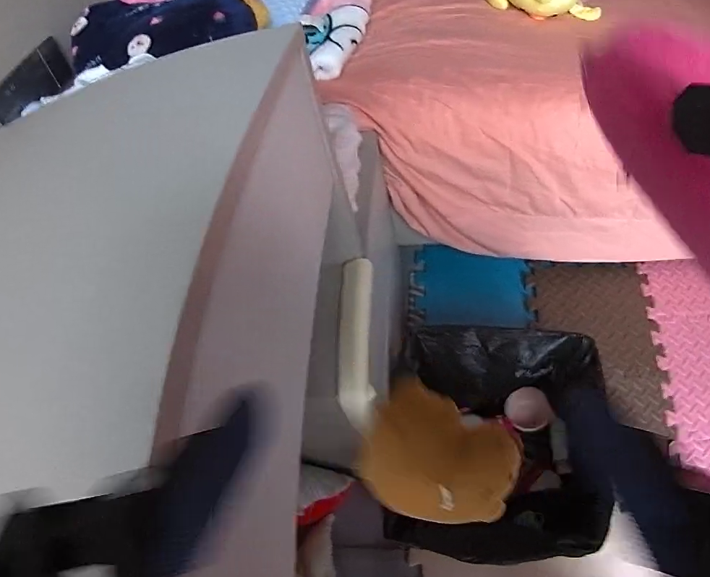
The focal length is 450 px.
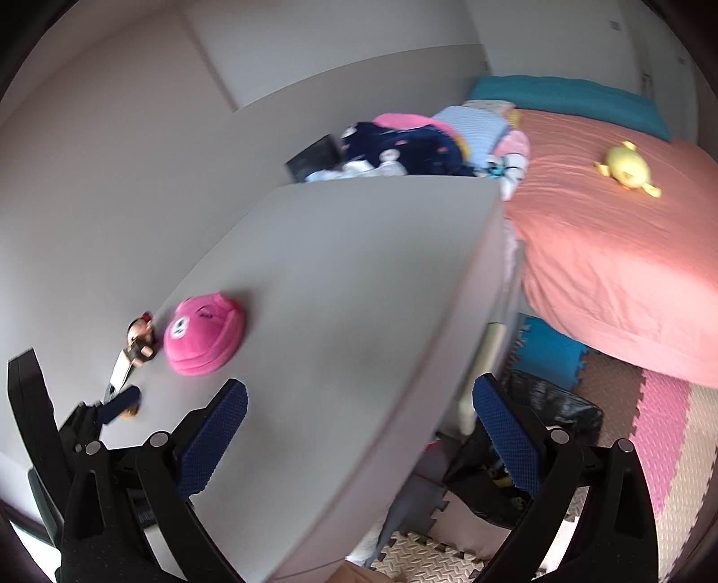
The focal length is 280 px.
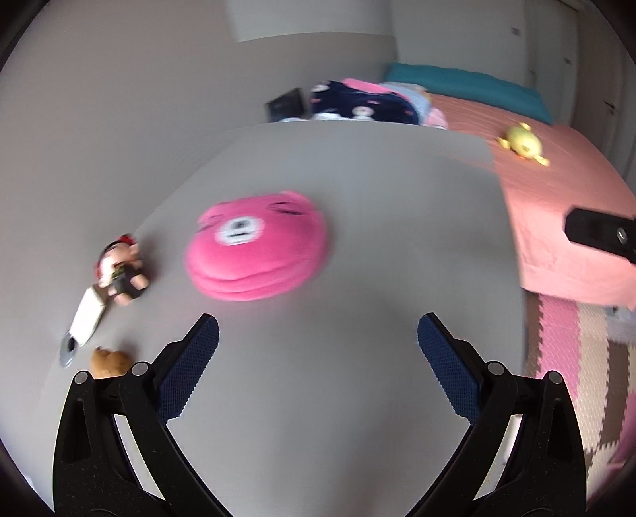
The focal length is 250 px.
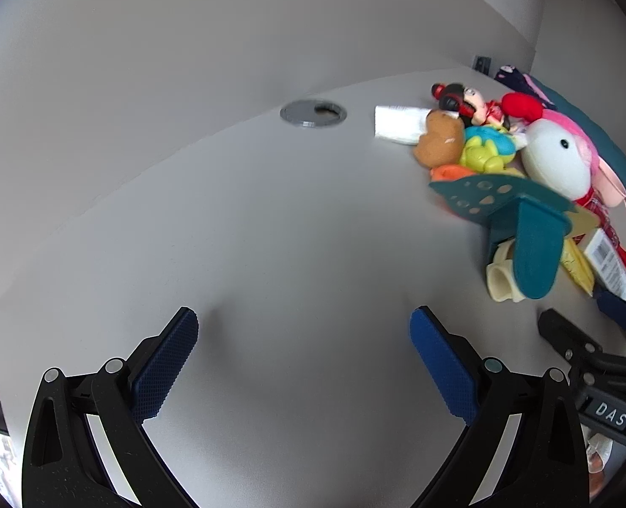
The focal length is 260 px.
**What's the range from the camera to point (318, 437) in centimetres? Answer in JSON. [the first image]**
{"estimate_cm": 60.9}

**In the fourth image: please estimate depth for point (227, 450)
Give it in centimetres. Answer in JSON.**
{"estimate_cm": 8.4}

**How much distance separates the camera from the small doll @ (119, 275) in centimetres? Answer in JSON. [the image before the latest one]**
{"estimate_cm": 18.7}

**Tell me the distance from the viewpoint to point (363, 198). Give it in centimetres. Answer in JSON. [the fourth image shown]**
{"estimate_cm": 16.2}

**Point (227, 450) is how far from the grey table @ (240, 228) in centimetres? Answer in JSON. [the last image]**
{"estimate_cm": 11.9}

